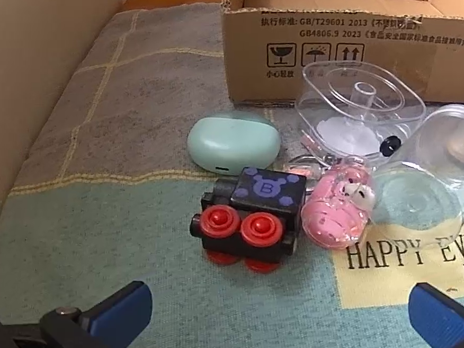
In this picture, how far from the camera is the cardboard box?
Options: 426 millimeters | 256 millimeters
256 millimeters
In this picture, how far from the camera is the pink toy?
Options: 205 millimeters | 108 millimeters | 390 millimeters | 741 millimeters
205 millimeters
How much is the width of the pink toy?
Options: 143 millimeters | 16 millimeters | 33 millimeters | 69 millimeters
33 millimeters
